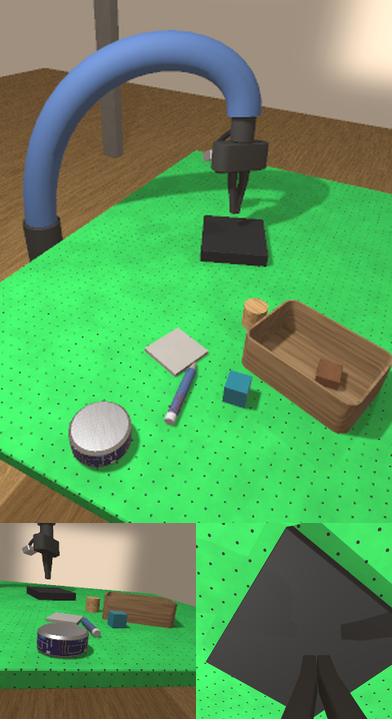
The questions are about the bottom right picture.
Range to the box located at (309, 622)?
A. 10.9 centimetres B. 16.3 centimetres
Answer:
B
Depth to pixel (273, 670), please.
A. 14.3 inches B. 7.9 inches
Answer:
B
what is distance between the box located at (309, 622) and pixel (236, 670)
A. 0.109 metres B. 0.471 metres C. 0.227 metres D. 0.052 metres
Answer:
A
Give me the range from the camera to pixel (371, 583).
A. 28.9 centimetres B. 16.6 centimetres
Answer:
B
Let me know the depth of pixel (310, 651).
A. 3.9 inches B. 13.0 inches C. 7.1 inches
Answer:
C
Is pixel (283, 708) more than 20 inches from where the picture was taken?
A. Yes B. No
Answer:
B
